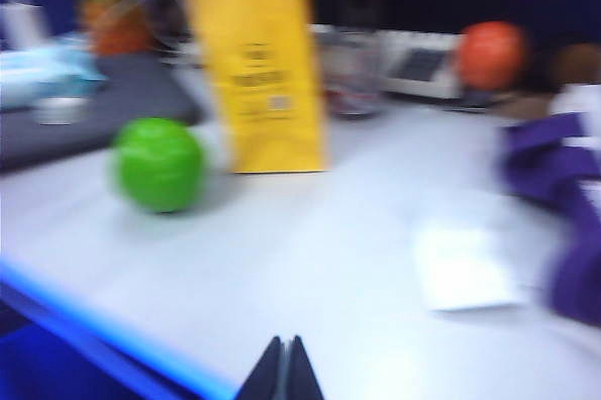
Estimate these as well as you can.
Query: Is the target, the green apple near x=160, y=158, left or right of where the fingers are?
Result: left
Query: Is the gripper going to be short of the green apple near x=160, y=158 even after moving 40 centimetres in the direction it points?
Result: nope
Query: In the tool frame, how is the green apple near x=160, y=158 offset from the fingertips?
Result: left by 13.2 centimetres, then down by 10.6 centimetres, then forward by 25.4 centimetres
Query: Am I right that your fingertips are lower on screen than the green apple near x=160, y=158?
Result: yep
